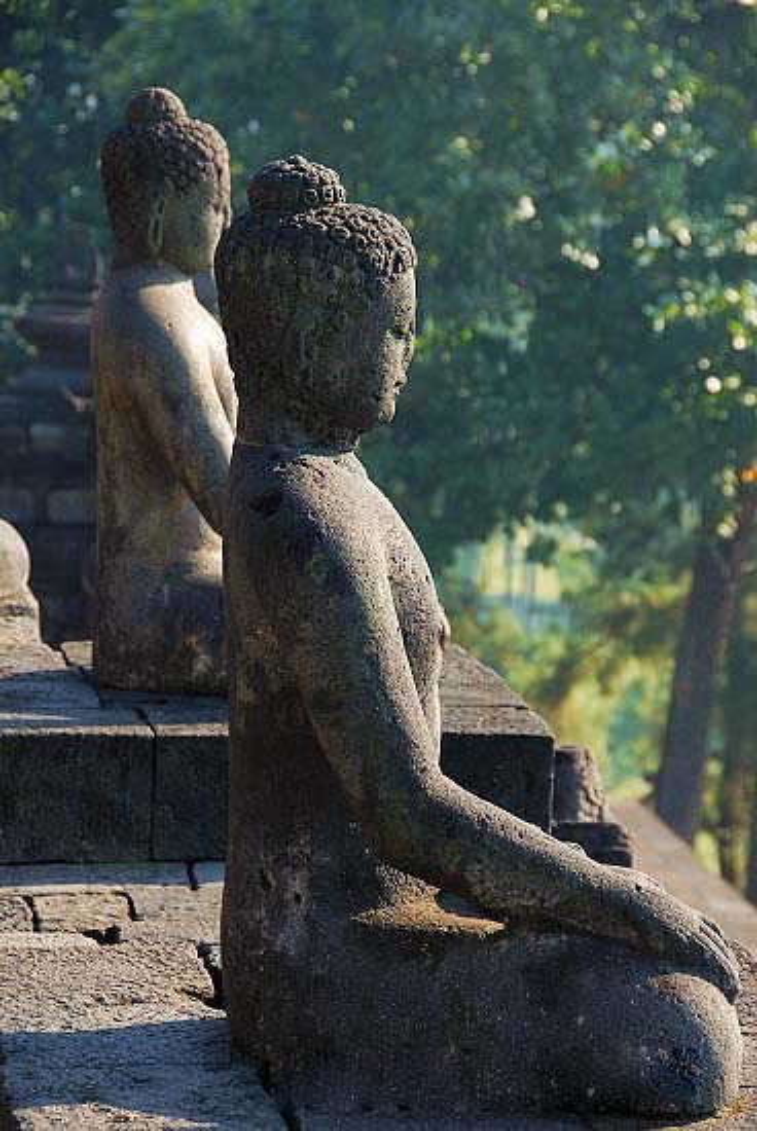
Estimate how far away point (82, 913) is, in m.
10.021
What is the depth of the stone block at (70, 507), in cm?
2242.1
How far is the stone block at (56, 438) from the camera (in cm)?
2291.2
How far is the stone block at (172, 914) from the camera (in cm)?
997.8
